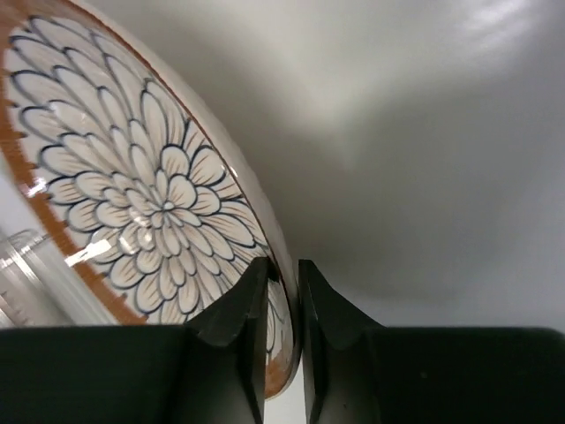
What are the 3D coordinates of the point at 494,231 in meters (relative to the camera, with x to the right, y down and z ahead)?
(0.059, 0.004, 0.099)

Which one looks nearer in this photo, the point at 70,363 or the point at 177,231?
the point at 70,363

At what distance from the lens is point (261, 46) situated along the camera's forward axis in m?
0.107

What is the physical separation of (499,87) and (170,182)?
0.437 feet

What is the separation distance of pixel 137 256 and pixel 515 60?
0.647ft

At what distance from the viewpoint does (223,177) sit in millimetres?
142

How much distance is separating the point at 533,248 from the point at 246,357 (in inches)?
3.28

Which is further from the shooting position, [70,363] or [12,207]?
[12,207]

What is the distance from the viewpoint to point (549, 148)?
81mm

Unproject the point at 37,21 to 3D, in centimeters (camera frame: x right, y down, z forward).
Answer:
(-10.6, -8.2, 14.4)

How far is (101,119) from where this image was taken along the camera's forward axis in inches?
6.50

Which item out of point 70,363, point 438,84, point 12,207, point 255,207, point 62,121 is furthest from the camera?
point 12,207

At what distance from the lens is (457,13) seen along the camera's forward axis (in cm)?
7.7

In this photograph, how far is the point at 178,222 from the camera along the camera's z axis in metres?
0.175

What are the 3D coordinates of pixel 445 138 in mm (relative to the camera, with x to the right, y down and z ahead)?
(42, -21, 93)

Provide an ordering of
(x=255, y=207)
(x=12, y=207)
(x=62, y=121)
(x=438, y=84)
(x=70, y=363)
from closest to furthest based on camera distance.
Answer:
(x=70, y=363) → (x=438, y=84) → (x=255, y=207) → (x=62, y=121) → (x=12, y=207)

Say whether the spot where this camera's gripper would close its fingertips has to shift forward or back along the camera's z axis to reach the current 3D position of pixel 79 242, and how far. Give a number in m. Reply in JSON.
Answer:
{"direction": "forward", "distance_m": 0.060}

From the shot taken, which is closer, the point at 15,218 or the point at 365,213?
the point at 365,213

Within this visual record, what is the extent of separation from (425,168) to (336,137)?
29 millimetres

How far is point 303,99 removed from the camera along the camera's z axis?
0.357 feet

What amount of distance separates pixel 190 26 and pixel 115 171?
0.097 m

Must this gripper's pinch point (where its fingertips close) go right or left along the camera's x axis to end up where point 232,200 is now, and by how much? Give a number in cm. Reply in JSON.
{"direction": "left", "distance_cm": 2.1}

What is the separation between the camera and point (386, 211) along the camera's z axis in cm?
11.4

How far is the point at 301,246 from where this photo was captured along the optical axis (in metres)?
0.145

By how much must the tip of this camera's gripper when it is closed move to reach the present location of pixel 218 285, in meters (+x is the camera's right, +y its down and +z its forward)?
(-0.034, 0.015, 0.032)

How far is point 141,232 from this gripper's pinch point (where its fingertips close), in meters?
0.094

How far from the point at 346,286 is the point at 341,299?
0.048m
